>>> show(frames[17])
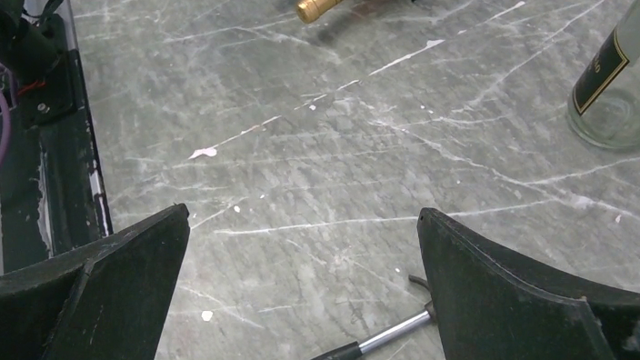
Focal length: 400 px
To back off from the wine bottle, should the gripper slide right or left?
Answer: Left.
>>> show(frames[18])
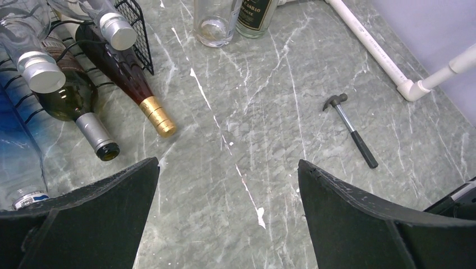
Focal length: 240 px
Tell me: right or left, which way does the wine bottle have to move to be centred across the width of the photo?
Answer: Right.
